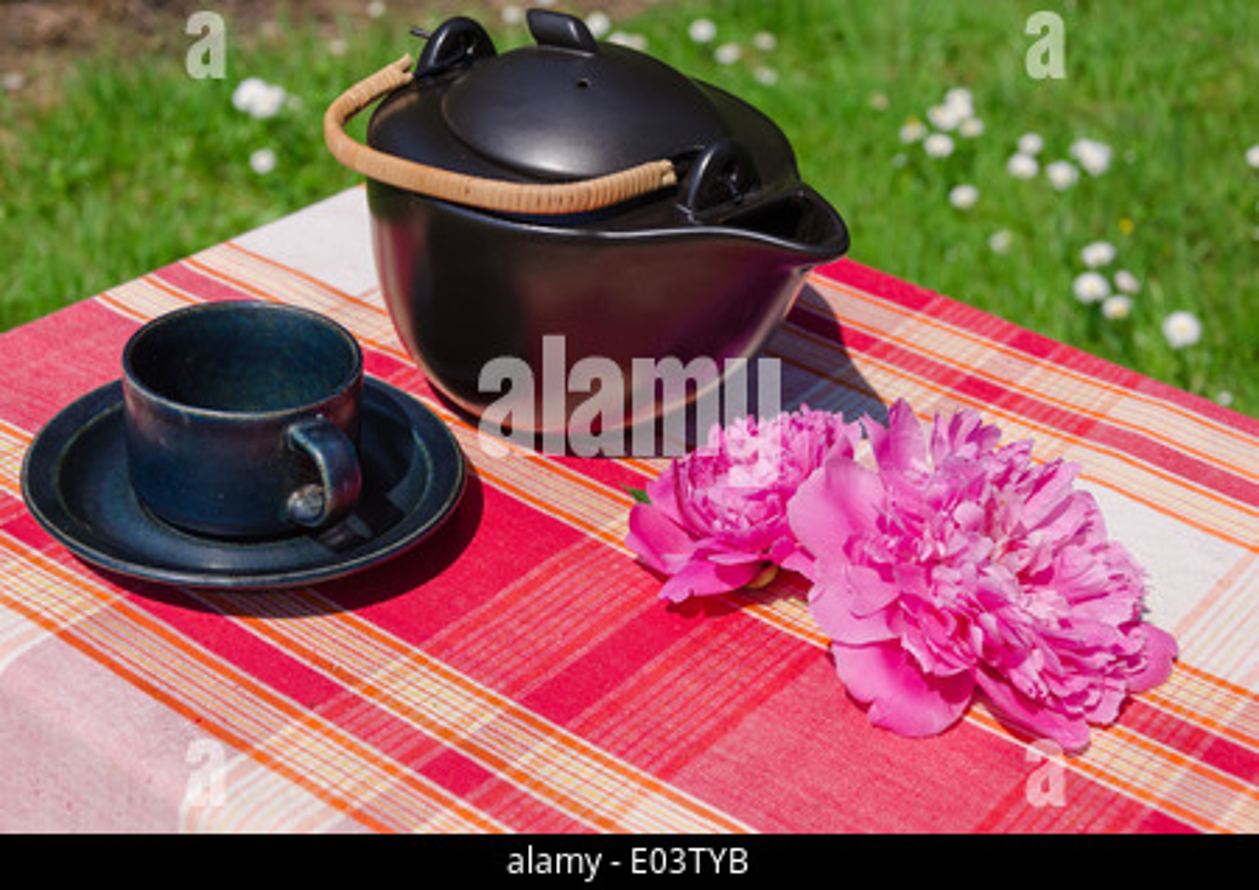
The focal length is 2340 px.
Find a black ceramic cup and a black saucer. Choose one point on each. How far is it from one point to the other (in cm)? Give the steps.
Black ceramic cup: at (244, 418), depth ≈ 78.4 cm
Black saucer: at (180, 558), depth ≈ 81.2 cm
Difference across the image ≈ 5.5 cm
Depth difference = 81.2 − 78.4 = 2.8 cm
Straight-line distance = √(difference across the image² + depth difference²) = √(5.5² + 2.8²) = 6.2 cm
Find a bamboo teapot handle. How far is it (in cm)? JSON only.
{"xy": [474, 183], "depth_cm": 82.5}
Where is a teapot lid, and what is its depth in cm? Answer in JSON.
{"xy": [563, 110], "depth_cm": 84.9}
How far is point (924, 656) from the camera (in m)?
0.79
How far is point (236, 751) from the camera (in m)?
0.77
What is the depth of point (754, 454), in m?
0.85
